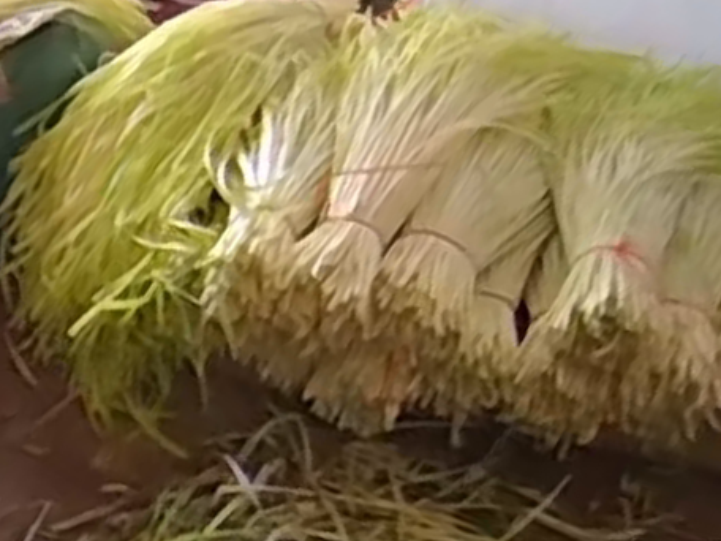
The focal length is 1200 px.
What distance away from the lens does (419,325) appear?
3.508 feet

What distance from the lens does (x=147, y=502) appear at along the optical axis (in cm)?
113.3

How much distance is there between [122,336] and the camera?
1220 mm

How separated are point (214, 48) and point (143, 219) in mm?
244

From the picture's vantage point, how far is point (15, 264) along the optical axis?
128.7 centimetres

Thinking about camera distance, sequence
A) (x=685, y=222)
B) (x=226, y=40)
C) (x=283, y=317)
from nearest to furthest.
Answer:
(x=283, y=317), (x=685, y=222), (x=226, y=40)

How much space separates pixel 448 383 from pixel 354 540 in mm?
168

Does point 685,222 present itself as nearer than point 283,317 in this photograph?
No

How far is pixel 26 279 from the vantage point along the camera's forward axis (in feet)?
4.139

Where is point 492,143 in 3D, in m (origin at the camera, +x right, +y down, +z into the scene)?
(0.133, -0.128, 1.232)

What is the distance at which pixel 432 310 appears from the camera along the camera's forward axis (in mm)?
1066

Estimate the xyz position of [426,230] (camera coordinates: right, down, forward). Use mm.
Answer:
(62, -38, 1157)

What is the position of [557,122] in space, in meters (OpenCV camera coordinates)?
(0.211, -0.158, 1.310)

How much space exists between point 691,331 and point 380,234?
0.291m

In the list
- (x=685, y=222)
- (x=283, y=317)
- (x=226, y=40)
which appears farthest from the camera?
(x=226, y=40)

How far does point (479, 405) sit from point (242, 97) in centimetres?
42.4

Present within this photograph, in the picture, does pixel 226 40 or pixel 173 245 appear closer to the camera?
pixel 173 245

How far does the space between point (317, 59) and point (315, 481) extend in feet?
1.611

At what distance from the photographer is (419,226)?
3.798 feet

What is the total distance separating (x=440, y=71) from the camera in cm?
132.5

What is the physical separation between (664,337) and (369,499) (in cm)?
29.8

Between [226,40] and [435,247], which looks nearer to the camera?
[435,247]

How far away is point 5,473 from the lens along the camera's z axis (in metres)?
1.189
